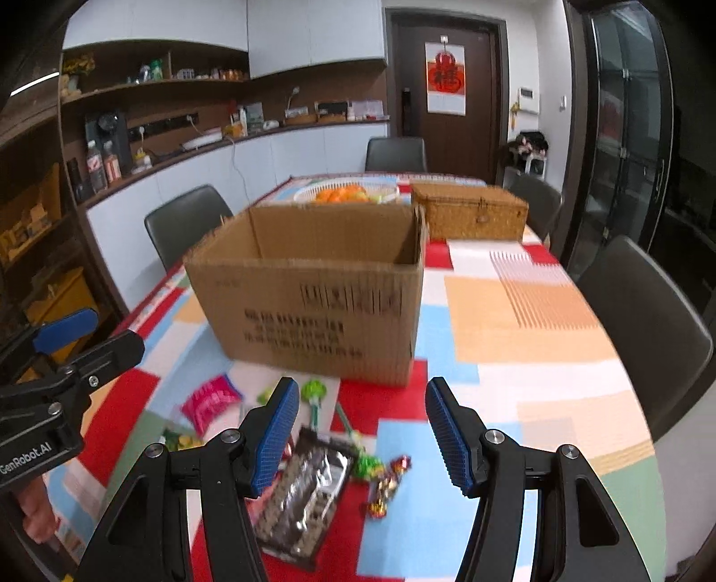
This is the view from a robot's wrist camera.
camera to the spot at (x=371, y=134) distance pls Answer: The spot at (x=371, y=134) sits about 168.5 cm away.
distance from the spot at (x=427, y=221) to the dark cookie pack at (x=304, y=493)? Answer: Roughly 51.5 cm in a straight line.
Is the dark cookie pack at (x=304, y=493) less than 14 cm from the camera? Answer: no
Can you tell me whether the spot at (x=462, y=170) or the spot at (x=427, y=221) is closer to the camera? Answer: The closer one is the spot at (x=427, y=221).
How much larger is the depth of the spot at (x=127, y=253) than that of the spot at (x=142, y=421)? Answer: The gap is 54.1 cm.
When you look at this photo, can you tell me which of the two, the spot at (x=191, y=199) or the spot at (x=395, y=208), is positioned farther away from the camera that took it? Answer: The more distant is the spot at (x=191, y=199).
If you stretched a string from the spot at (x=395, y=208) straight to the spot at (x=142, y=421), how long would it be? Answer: 41.5 cm
